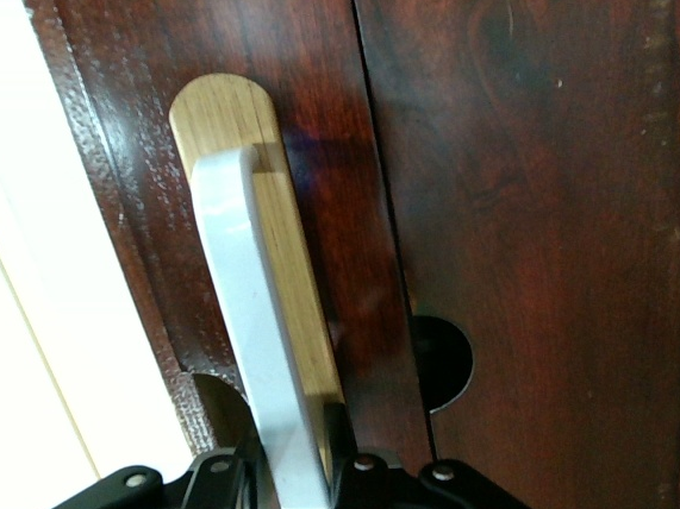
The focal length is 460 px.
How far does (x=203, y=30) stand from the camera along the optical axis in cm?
13.6

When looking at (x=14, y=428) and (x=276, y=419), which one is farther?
(x=14, y=428)

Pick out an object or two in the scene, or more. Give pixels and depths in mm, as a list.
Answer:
- strip [235,112]: 127 mm
- handle [251,322]: 115 mm

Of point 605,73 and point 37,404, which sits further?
point 37,404

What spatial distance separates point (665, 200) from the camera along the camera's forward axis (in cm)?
15.7

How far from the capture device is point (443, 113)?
14.6 cm

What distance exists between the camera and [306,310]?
14.0cm

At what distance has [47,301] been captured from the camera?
161 mm

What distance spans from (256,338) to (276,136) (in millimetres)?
57

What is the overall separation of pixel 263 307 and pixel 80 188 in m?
0.08

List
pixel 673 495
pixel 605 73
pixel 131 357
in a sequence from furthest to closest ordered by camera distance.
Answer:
pixel 673 495 → pixel 131 357 → pixel 605 73

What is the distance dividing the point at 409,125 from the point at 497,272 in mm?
60

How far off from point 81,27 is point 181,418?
0.453 feet

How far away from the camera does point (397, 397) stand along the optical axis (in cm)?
17.5

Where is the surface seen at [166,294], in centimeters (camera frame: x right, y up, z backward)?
(-6.1, -1.4, -16.1)

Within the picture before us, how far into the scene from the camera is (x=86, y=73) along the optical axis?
0.14m

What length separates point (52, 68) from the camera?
13.8 cm

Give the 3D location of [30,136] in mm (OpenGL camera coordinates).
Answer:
(-98, 38, -144)
